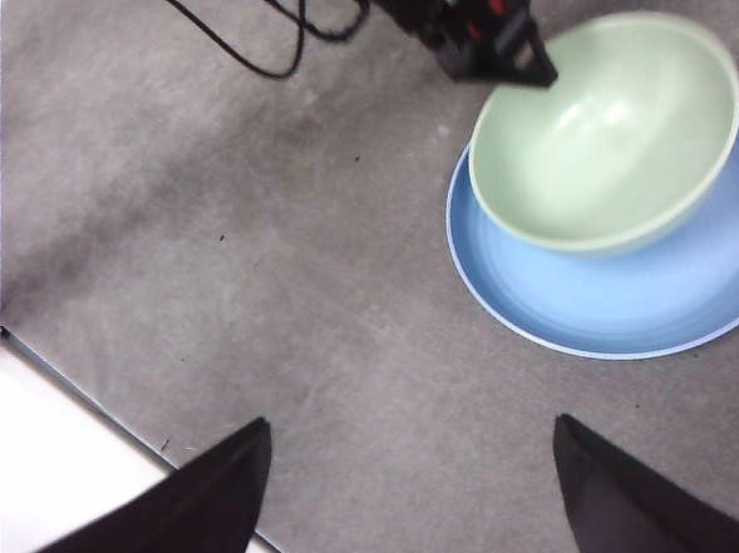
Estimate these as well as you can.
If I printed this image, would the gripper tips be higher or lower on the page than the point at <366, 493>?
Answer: The gripper tips are higher in the image.
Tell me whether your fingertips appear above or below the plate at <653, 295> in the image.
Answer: The fingertips appear below the plate at <653, 295> in the image.
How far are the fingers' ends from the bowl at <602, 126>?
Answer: The fingertips are 11.3 inches from the bowl at <602, 126>.
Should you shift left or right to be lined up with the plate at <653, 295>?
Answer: It's right for the plate at <653, 295>.
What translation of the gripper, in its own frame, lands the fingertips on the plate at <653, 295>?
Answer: The hand-frame displacement from the fingertips to the plate at <653, 295> is 5.5 inches to the right, 1.8 inches down and 8.0 inches forward.
